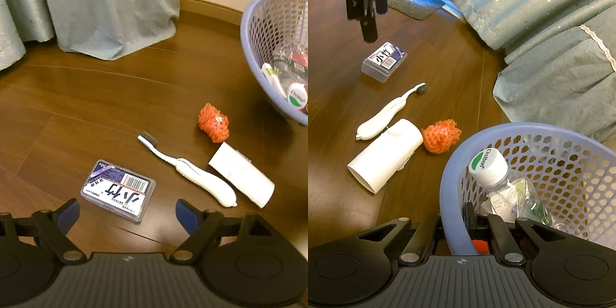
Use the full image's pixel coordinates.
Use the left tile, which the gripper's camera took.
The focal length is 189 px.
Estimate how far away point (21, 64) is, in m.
0.464
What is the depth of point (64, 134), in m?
0.320
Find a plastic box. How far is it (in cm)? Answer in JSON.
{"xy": [118, 189], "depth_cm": 24.5}
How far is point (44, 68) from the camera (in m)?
0.432
